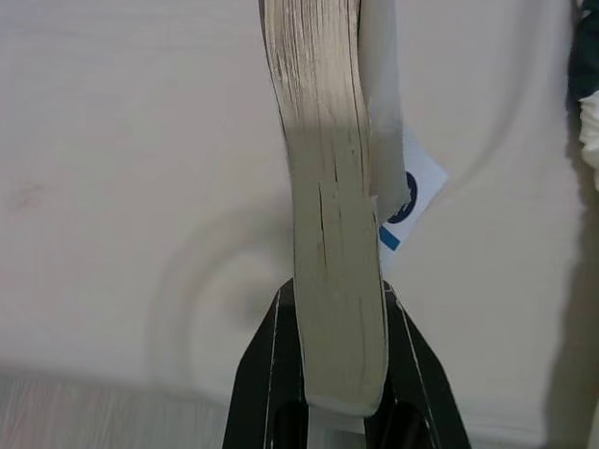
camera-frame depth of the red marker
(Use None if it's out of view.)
None

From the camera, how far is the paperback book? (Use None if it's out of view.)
7.3 centimeters

